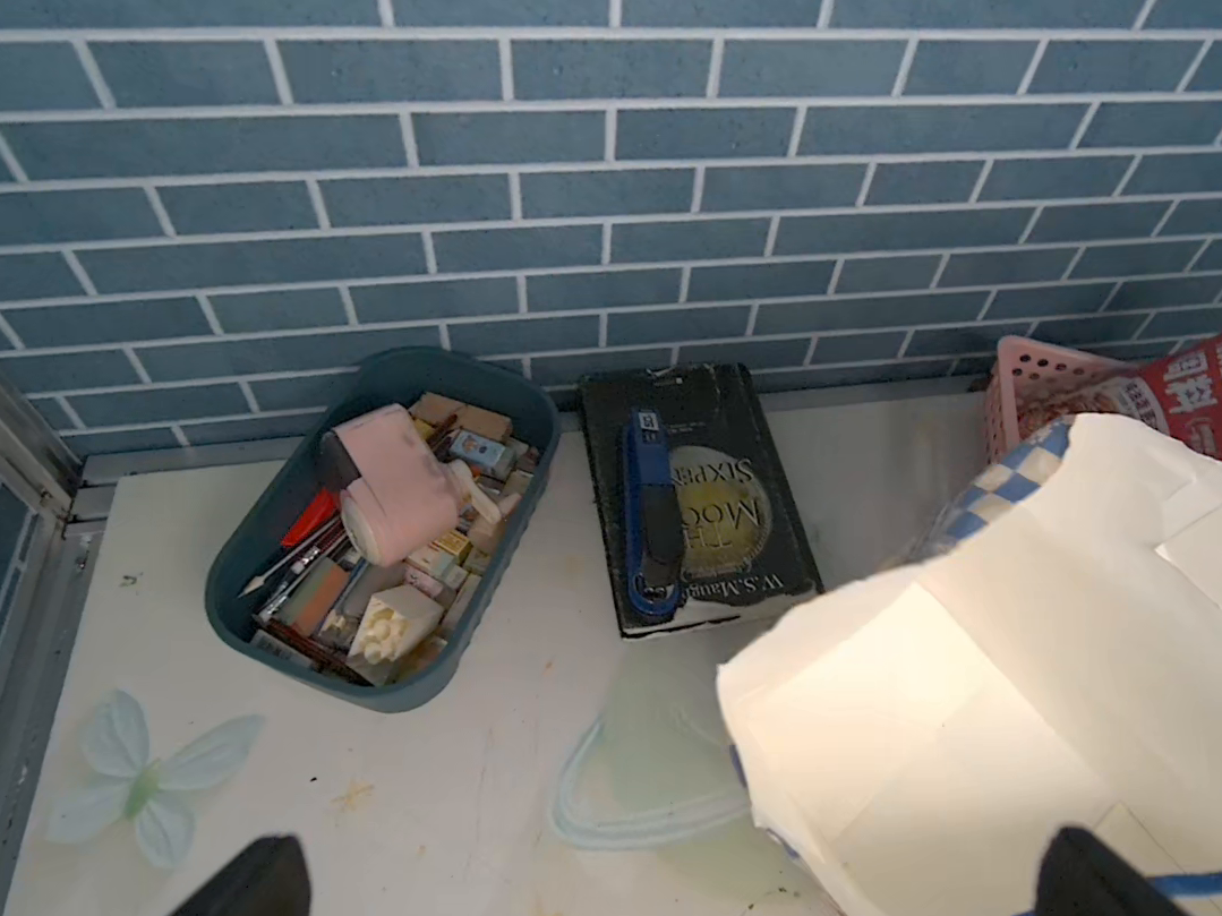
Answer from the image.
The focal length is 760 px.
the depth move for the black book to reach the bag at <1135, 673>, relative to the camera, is closer
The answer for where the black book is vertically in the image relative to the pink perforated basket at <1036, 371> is down.
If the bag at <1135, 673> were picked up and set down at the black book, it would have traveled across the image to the left.
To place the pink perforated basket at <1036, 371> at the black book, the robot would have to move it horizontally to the left in the image.
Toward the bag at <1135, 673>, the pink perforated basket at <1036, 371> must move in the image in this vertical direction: down.
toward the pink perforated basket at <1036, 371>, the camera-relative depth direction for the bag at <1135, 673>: farther
